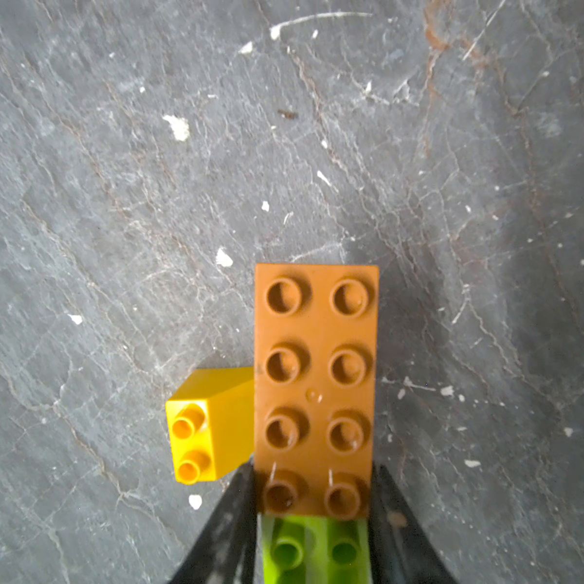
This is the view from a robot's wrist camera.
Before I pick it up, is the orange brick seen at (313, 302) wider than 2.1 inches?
nope
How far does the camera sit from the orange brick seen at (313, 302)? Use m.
About 0.082 metres from the camera.
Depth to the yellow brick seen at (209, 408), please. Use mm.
About 123 millimetres.
